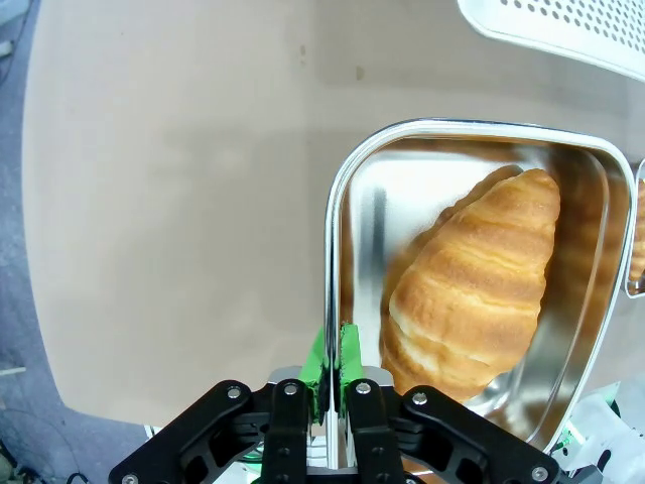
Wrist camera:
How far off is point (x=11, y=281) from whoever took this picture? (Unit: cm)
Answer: 113.7 centimeters
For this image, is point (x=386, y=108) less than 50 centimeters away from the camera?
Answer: yes
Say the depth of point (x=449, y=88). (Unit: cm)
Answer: 32.9 centimeters
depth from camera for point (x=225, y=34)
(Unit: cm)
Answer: 30.0 centimeters
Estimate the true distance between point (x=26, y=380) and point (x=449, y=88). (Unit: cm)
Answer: 194.8 centimeters
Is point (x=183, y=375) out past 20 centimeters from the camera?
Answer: yes
